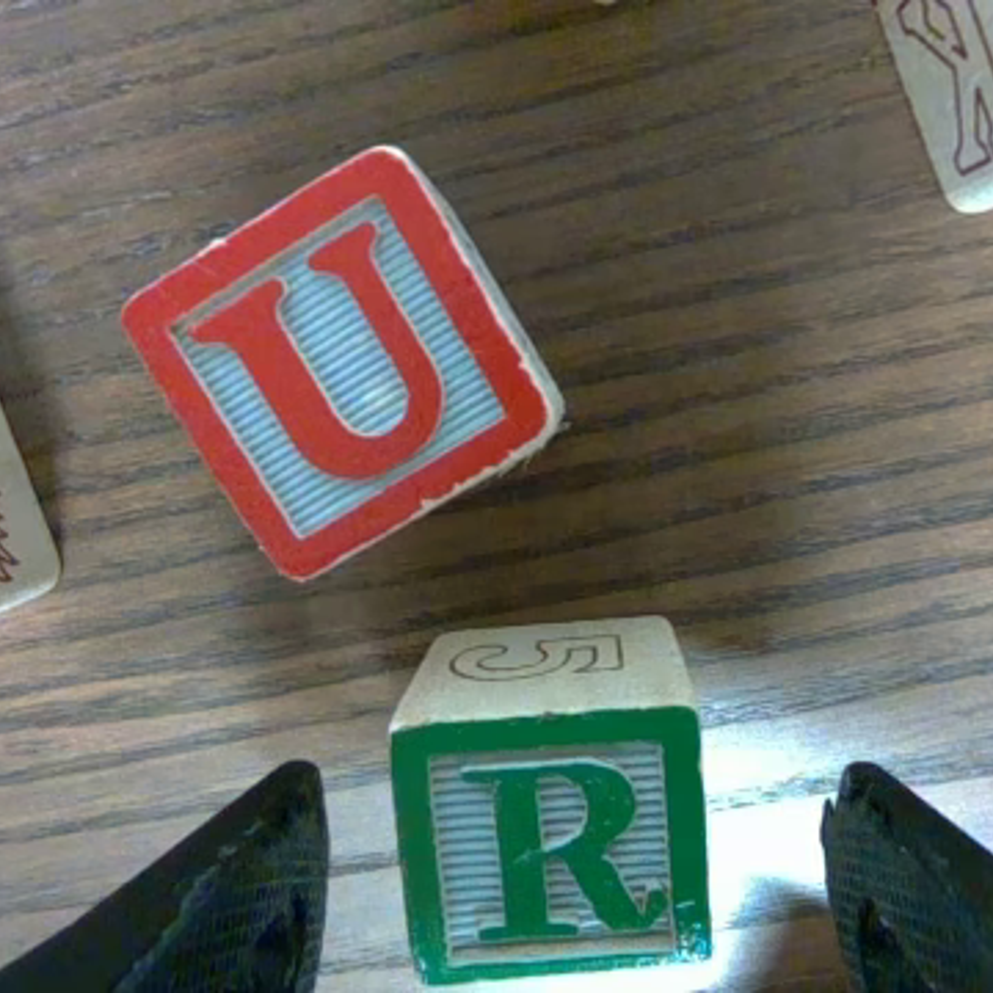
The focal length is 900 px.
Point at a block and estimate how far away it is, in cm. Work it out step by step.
Position in the image: (337, 354)
Edges: (203, 453), (490, 276)
Apparent span = √((490 − 203)² + (453 − 276)²) = 337 px
Real span ≈ 3.0 cm
Distance from the camera = focal length × real span ÷ apparent span = 900 × 3.0 ÷ 337 = 8.0 cm
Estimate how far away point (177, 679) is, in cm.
11.5
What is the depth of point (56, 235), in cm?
10.7
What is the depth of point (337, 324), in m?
0.079
